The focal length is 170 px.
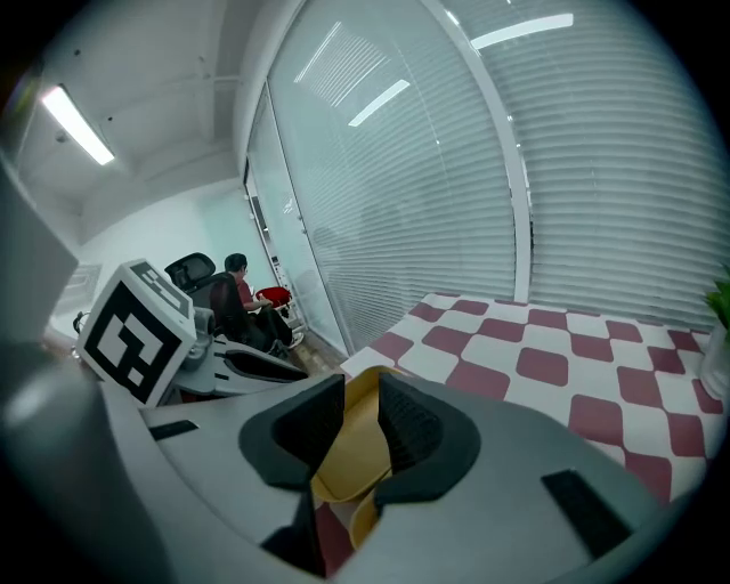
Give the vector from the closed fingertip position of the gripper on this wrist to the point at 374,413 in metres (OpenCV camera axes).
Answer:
(0.020, 0.121, 0.104)

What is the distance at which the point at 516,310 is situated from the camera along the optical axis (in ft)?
1.011

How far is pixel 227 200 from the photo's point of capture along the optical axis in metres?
2.059

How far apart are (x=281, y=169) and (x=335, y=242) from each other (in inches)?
28.67

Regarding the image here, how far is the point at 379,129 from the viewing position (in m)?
0.425

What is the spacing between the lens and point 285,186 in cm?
100.7

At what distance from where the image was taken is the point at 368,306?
0.870m

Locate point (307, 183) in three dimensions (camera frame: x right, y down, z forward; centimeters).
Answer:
(-31.3, -57.2, 81.9)

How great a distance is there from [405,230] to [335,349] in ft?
4.304

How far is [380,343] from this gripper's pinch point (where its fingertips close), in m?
0.257

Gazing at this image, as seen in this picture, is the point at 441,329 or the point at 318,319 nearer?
the point at 441,329

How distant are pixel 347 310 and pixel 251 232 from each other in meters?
2.324

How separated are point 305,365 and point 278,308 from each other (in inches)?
27.64

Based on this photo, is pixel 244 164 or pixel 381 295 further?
pixel 244 164

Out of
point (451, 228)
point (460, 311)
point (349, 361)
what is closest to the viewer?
point (349, 361)

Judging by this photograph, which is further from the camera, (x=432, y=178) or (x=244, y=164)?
(x=244, y=164)

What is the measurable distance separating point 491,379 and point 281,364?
278 mm

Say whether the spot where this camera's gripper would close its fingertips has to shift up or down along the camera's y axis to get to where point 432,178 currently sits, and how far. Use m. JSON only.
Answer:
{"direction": "up", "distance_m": 0.348}

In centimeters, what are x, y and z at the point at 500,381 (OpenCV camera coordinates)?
(18.9, 13.0, 18.9)

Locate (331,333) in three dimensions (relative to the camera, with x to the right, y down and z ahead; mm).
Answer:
(-298, 390, 1464)

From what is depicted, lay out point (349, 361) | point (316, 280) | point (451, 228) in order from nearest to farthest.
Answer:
point (349, 361) → point (451, 228) → point (316, 280)

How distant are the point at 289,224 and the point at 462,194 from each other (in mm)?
1204

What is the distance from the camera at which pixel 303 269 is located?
52.09 inches

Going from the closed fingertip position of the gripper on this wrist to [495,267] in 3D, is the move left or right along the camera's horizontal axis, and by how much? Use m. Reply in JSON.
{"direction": "right", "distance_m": 0.331}

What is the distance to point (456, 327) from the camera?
1.079 ft

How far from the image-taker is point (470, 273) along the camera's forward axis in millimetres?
428

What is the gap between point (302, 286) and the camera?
60.37 inches
